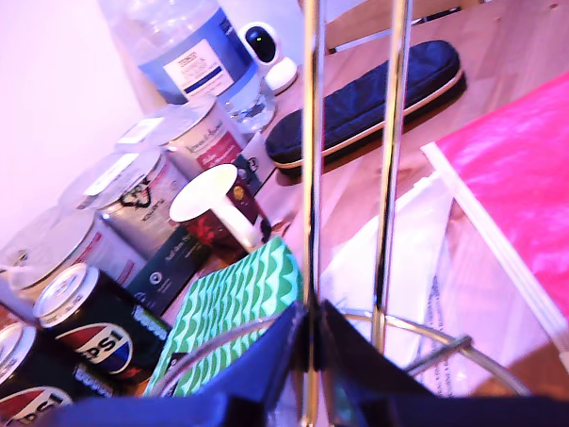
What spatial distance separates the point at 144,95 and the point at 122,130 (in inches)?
2.72

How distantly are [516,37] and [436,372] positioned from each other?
41.0 cm

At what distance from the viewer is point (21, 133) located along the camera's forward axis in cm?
56.8

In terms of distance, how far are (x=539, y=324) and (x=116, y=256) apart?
0.373 metres

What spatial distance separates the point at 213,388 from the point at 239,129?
47.9cm

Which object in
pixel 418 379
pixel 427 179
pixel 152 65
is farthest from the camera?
pixel 152 65

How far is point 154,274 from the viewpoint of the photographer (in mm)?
458

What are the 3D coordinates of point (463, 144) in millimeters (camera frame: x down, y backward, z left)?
(-64, -397, -168)

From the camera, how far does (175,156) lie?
19.26 inches

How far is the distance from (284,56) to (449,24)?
0.932 feet

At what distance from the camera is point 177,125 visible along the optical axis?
1.679 ft

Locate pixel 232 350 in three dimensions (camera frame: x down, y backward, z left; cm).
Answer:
(10.3, -32.1, 3.9)

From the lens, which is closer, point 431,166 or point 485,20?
point 431,166

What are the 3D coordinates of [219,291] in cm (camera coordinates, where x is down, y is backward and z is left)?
(6.9, -37.4, 5.7)

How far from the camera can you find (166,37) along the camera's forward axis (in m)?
0.595

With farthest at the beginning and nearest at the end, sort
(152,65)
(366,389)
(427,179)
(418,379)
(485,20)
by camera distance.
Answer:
(152,65) > (485,20) > (427,179) > (418,379) > (366,389)

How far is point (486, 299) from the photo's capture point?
276mm

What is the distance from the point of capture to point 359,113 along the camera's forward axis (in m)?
0.471

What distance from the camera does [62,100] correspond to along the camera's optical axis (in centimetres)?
60.4

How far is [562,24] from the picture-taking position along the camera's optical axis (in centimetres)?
45.1

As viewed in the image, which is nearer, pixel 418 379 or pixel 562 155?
pixel 418 379

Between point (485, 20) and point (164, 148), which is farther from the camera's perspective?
point (485, 20)

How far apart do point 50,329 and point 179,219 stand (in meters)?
0.143
